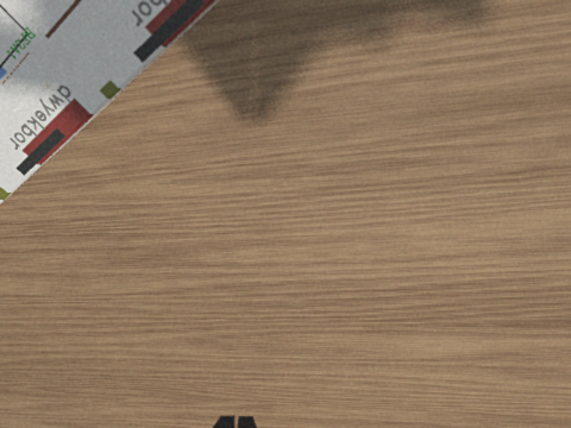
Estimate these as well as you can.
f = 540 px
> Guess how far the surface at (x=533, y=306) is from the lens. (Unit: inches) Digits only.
7.9
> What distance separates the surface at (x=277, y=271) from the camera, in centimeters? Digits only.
21.6
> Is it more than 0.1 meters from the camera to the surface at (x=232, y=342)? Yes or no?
yes
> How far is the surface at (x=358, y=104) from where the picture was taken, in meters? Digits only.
0.169
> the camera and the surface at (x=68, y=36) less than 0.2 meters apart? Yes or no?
yes
